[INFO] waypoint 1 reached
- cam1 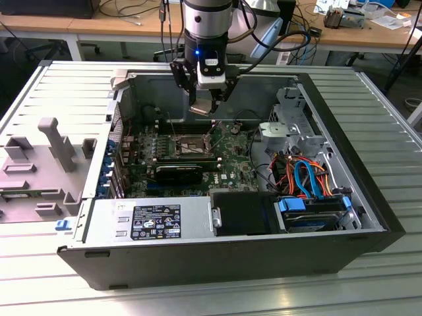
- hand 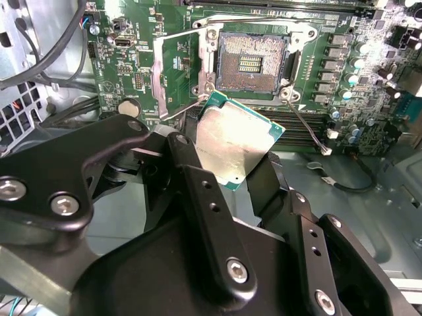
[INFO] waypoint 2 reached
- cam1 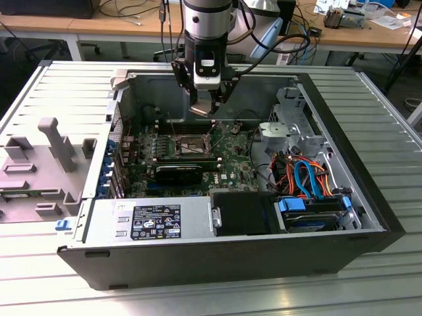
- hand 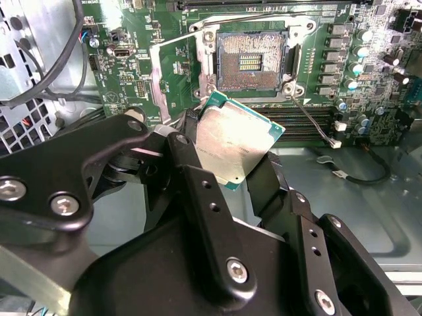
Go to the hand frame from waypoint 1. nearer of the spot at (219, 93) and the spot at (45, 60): spot at (219, 93)
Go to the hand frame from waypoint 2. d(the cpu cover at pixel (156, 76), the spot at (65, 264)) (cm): 14.6
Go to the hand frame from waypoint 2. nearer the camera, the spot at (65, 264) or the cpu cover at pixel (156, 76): spot at (65, 264)
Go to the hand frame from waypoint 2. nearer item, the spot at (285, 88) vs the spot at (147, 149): spot at (147, 149)
